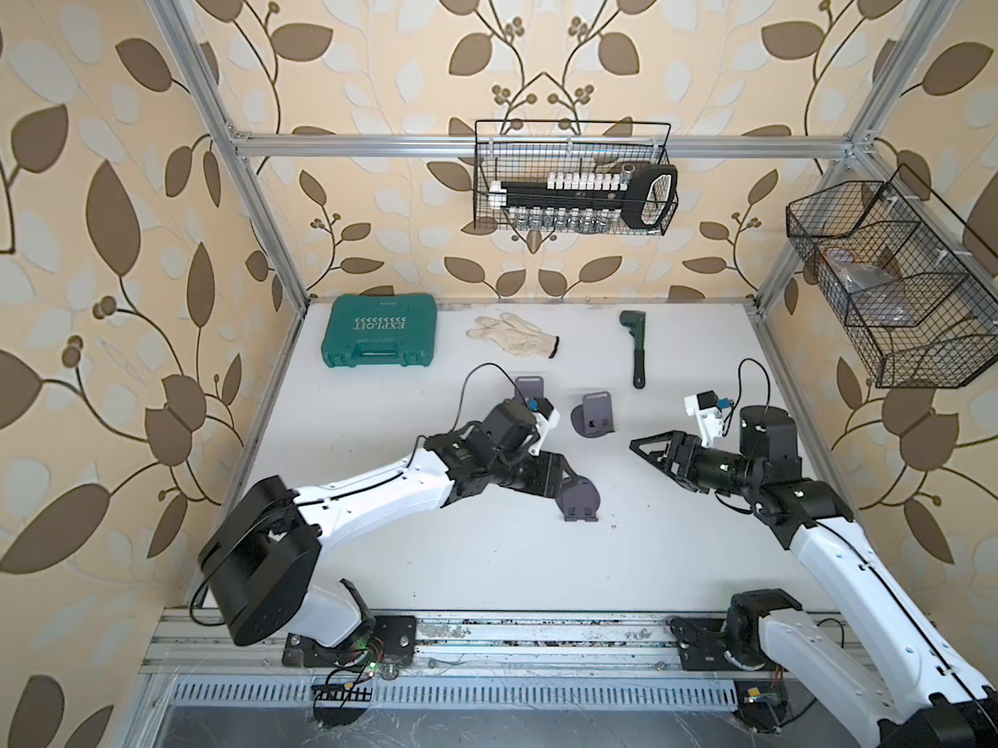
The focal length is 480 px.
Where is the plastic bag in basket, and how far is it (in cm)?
(876, 294), 71.0 cm
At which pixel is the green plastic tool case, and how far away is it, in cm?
(361, 329), 111.3 cm
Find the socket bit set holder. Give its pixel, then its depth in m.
(634, 197), 0.845 m
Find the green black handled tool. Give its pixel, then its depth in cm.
(636, 322), 116.5 cm
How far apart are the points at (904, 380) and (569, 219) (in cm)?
67.1
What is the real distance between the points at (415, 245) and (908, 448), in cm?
104.1
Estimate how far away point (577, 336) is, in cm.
115.2
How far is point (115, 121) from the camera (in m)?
0.69
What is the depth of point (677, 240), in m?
1.12
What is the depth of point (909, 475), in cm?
83.3
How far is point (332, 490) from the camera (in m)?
0.49
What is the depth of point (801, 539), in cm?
54.1
